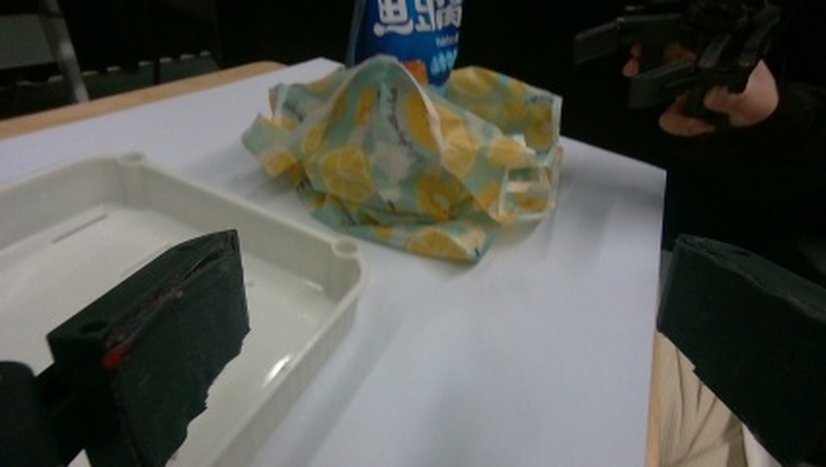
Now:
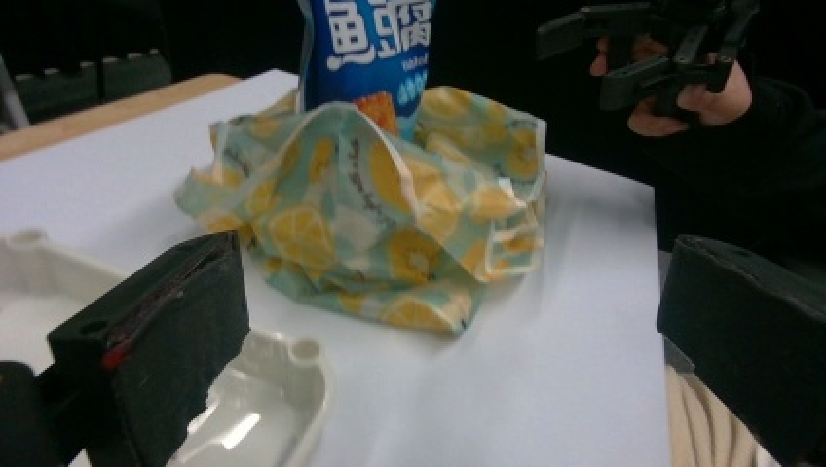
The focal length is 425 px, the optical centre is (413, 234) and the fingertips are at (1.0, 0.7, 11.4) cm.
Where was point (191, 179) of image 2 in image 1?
[257, 123]
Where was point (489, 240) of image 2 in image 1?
[503, 186]
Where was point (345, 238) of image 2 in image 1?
[382, 169]
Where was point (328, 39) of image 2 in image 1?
[376, 9]
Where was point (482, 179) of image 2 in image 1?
[499, 133]
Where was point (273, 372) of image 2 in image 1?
[317, 266]
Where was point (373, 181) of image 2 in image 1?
[406, 123]
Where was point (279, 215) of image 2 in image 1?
[327, 153]
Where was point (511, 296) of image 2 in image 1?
[521, 242]
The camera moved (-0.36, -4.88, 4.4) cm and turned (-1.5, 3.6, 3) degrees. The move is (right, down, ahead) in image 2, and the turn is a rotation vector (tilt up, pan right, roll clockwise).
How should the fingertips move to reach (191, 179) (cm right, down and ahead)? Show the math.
Same point in image 1: (257, 123)
Lens distortion: small
Without the rotation = (257, 123) rotated by (1.5, -3.6, -3) degrees = (219, 117)
Shift in y = 117 - 179 = -62 px
Pixels from centre = 117 - 234 = -117 px
Depth = (focal length · move down - pixels from centre · move ahead) / shift = (425 · (-4.88) - (-117) · 4.4) / (-62) = (-2074 - (-514.8)) / (-62) = -1559.2 / (-62) = 25.1 cm
Right of the camera = (x - centre x) · depth / focal length = (191 - 413) · 25.1 / 425 = -13.1 cm
Down from the camera = (y - centre y) · depth / focal length = (179 - 234) · 25.1 / 425 = -3.2 cm
From the fingertips = (right, down, depth) - fingertips = (-13.1, -3.2, 25.1) - (1.0, 0.7, 11.4) = (-14.1, -3.9, 13.7) cm
If I closed now, would that point be between the fingertips? no
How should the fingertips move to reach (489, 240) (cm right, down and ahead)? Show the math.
Same point in image 1: (503, 186)
Lens distortion: small
Without the rotation = (503, 186) rotated by (1.5, -3.6, -3) degrees = (473, 171)
Shift in y = 171 - 240 = -69 px
Pixels from centre = 171 - 234 = -63 px
Depth = (focal length · move down - pixels from centre · move ahead) / shift = (425 · (-4.88) - (-63) · 4.4) / (-69) = (-2074 - (-277.2)) / (-69) = -1796.8 / (-69) = 26.0 cm
Right of the camera = (x - centre x) · depth / focal length = (489 - 413) · 26.0 / 425 = 4.6 cm
Down from the camera = (y - centre y) · depth / focal length = (240 - 234) · 26.0 / 425 = 0.4 cm
From the fingertips = (right, down, depth) - fingertips = (4.6, 0.4, 26.0) - (1.0, 0.7, 11.4) = (3.6, -0.3, 14.6) cm
If I closed now, would that point be between the fingertips? no
